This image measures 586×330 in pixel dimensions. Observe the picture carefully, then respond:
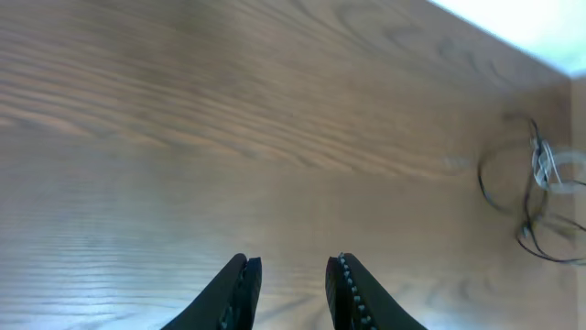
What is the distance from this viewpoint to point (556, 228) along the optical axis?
74.2 centimetres

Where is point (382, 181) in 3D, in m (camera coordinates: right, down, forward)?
(0.142, 0.027, 0.486)

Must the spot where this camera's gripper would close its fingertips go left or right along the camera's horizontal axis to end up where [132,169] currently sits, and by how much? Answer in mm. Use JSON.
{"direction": "left", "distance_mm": 177}

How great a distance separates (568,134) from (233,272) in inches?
41.60

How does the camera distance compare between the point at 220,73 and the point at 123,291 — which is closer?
the point at 123,291

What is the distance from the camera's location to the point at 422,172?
1.744 feet

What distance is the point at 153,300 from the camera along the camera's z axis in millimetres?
325

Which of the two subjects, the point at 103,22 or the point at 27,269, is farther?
the point at 103,22

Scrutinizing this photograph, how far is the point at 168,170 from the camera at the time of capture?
339 millimetres

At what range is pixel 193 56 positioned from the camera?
1.181 ft

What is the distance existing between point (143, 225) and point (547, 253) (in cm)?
88.3

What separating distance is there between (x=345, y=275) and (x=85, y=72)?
348 mm

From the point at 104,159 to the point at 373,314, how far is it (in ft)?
1.094

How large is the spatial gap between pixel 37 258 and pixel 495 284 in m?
0.761

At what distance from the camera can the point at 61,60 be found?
0.983 feet

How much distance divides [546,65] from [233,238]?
912 mm

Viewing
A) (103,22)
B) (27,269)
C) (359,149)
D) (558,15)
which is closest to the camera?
(27,269)

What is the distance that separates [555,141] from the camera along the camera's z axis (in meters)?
0.767

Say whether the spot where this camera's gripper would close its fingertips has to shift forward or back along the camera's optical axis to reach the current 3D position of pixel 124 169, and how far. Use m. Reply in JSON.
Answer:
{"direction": "forward", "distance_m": 0.225}

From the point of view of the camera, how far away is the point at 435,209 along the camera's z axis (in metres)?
0.541

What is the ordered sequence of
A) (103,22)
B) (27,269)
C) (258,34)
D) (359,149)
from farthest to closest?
(359,149) → (258,34) → (103,22) → (27,269)

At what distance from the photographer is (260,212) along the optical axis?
388mm

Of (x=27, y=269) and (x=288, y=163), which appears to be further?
(x=288, y=163)

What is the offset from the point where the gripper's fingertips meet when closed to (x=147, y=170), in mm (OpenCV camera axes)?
(-163, -28, 235)

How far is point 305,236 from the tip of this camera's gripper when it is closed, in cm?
32.7

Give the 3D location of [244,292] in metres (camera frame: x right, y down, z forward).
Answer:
(-0.015, 0.037, 0.086)

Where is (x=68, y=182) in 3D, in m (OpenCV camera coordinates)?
(-0.228, 0.018, 0.296)
